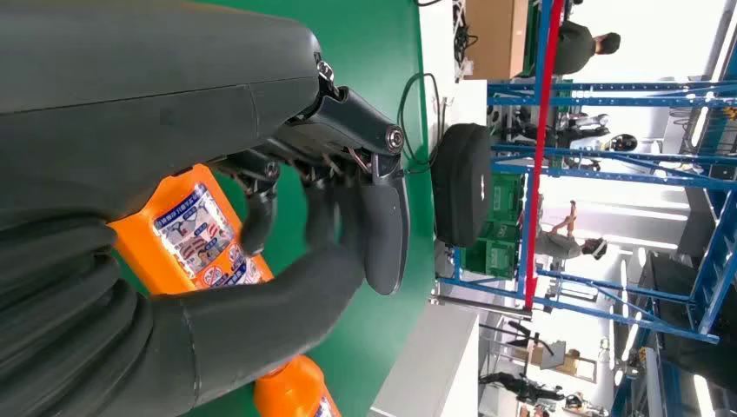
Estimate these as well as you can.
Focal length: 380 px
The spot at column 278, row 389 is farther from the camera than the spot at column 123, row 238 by 16.3 centimeters.
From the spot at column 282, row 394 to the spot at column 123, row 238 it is 25.1 centimeters.
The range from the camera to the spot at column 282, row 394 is 40.2 centimeters.
